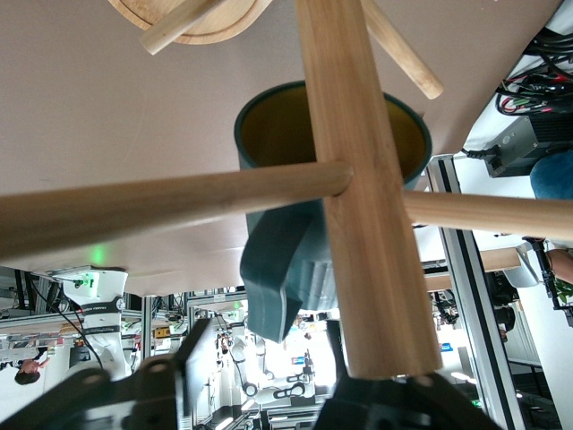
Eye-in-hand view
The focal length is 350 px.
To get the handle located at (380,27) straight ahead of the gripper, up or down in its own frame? Up.
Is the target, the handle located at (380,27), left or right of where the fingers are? Right.
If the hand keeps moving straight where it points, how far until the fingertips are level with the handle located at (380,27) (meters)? Roughly 0.011 meters.
